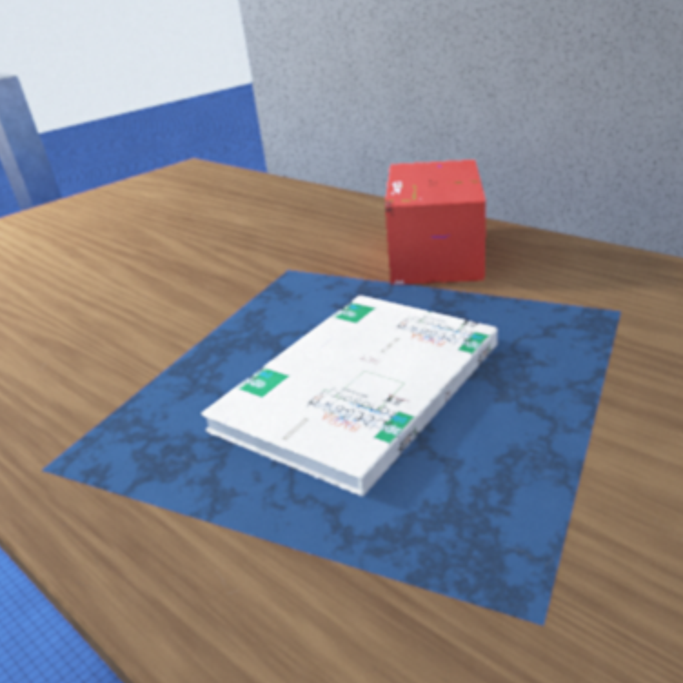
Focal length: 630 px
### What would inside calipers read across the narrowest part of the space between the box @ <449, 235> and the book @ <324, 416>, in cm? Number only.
5.7

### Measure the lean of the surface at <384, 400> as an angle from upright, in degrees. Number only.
90

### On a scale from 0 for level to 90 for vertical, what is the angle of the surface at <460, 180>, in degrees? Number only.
0

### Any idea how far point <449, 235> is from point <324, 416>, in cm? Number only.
24.9

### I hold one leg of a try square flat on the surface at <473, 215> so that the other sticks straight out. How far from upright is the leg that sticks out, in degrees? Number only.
90

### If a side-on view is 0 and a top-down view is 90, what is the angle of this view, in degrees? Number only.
30

